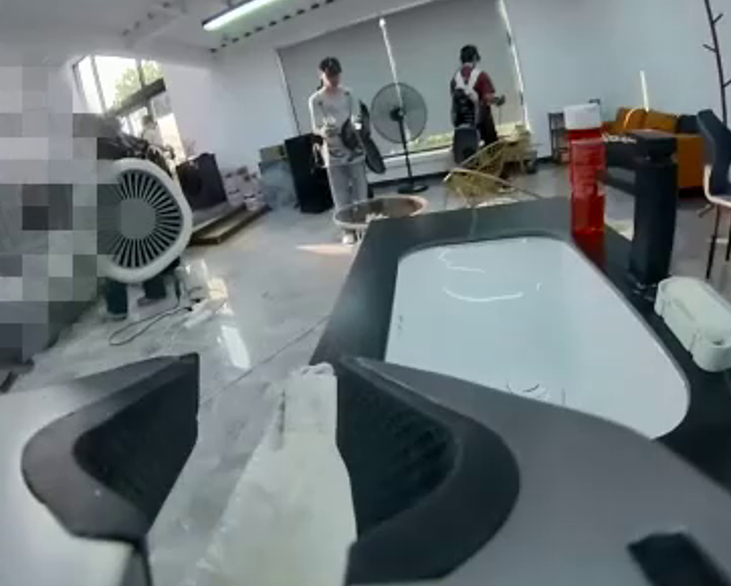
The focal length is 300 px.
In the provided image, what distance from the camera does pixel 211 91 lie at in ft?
12.75

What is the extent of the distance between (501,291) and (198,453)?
1.21 metres

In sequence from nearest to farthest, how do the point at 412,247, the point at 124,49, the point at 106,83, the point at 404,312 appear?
the point at 404,312, the point at 412,247, the point at 124,49, the point at 106,83

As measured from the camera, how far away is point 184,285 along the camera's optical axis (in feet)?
8.12

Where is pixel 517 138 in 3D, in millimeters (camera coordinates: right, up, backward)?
(2170, 1915, -3805)

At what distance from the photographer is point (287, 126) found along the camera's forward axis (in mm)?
4243

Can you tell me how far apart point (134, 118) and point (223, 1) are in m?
2.96

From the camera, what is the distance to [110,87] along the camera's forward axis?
3208 mm

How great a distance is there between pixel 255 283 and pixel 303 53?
12.377 ft

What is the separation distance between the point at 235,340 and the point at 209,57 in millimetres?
4796

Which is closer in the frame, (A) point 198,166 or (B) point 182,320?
(B) point 182,320

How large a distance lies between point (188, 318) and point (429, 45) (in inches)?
180.63

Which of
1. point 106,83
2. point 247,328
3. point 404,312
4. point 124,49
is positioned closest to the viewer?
point 404,312

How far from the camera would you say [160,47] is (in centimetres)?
263.6

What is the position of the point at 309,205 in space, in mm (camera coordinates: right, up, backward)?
(-715, 1168, -3951)

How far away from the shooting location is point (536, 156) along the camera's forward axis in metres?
3.86

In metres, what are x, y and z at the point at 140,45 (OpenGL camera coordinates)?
(-2.761, 3.144, -2.329)

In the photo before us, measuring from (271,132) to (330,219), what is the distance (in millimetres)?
2109

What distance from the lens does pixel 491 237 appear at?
2.006ft

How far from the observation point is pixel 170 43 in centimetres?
274.9

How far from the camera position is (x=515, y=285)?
477mm

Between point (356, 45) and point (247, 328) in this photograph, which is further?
point (356, 45)

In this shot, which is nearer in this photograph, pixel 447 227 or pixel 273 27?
pixel 447 227
